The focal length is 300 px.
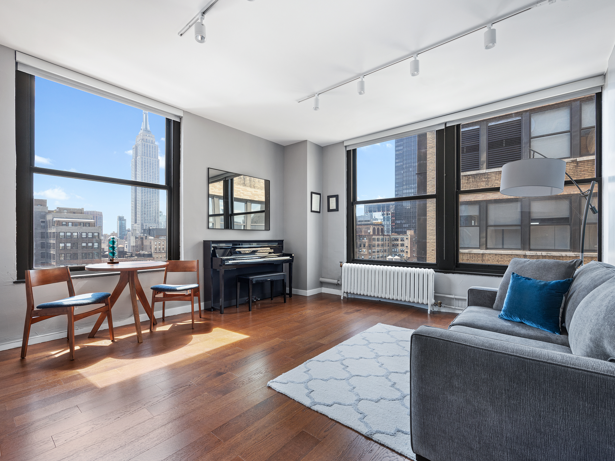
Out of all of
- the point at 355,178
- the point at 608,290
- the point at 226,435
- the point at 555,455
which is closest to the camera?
the point at 555,455

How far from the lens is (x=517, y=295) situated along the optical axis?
2.28 metres

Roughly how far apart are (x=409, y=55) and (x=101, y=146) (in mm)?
3754

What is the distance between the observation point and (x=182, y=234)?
445 centimetres

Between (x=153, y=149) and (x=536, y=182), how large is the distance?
178 inches

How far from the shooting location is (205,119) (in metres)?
4.77

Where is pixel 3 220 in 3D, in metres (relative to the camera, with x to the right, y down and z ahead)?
(-2.98, -0.10, 3.00)

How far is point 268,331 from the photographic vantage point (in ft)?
11.7

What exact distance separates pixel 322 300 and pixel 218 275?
1.85m

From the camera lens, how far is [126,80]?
355cm

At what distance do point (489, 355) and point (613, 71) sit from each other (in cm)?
345

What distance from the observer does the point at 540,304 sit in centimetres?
214

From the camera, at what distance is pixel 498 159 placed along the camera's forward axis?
4.23 meters

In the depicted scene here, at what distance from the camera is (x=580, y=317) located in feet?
4.91

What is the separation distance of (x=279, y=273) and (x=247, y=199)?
4.62ft

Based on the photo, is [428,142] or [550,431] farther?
[428,142]

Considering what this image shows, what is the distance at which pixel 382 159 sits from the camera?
17.9 ft

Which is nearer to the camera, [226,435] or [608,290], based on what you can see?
[608,290]

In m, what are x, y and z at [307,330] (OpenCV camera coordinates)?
(0.00, 1.19, 3.61)

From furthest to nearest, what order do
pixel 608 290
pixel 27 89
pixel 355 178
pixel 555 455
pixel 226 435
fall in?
pixel 355 178 > pixel 27 89 > pixel 226 435 > pixel 608 290 > pixel 555 455

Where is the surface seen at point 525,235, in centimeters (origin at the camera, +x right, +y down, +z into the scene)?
(293, 6, 403)

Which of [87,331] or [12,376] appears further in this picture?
[87,331]

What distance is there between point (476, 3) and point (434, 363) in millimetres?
2687
